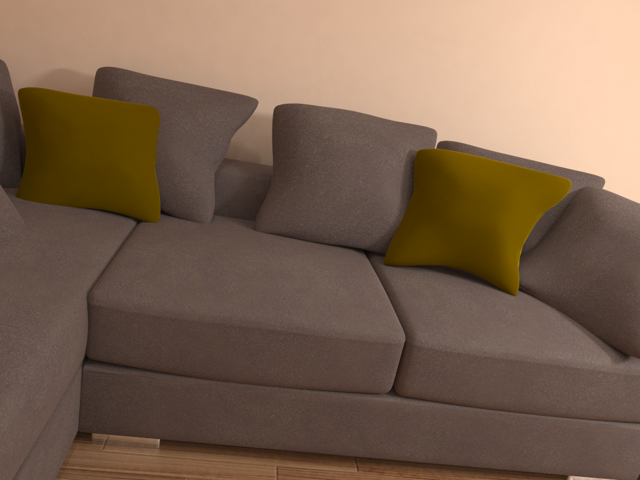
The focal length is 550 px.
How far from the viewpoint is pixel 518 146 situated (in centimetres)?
311

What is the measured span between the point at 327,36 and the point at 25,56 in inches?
58.6

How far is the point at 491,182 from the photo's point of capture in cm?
226

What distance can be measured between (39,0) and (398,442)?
2.54 meters

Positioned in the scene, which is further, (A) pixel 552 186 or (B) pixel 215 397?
(A) pixel 552 186

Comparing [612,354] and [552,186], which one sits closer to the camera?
[612,354]

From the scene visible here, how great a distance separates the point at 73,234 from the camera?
77.2 inches

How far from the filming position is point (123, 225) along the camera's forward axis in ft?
7.20

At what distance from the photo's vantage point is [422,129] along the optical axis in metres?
2.59

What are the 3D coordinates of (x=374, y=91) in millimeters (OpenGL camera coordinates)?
(289, 785, -2930)

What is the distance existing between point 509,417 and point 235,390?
95 cm

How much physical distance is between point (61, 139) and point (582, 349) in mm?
2090

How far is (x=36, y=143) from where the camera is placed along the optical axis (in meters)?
2.20

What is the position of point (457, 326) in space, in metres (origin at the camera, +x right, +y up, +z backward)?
(0.47, -0.29, -1.89)

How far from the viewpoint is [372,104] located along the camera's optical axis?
2.95m

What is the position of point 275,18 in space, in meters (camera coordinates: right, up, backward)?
(-0.22, 1.10, -2.76)

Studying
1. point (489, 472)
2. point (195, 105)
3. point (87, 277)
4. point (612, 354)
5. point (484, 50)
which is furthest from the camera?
point (484, 50)

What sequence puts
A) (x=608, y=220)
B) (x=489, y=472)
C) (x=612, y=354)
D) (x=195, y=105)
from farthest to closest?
(x=195, y=105) → (x=608, y=220) → (x=489, y=472) → (x=612, y=354)

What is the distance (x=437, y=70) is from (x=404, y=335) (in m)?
1.69

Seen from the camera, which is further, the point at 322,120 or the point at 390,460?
the point at 322,120

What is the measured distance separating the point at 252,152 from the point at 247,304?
1419mm

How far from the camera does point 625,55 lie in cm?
299

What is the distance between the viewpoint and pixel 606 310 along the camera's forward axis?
2.01 meters
